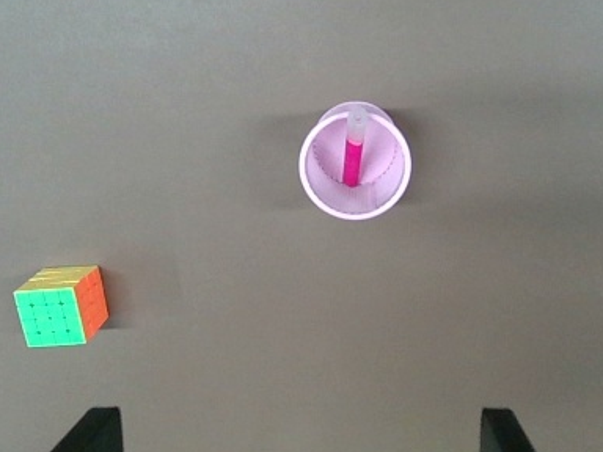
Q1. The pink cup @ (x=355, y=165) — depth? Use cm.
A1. Depth: 54.1 cm.

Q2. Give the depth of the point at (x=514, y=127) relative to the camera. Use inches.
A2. About 22.2 in.

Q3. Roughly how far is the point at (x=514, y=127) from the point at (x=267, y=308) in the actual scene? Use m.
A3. Best guess: 0.307 m.

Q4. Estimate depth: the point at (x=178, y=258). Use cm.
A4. Depth: 63.4 cm.

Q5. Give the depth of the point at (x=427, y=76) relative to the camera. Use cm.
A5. Roughly 55.7 cm from the viewpoint.

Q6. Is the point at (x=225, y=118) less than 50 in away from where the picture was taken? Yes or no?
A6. Yes

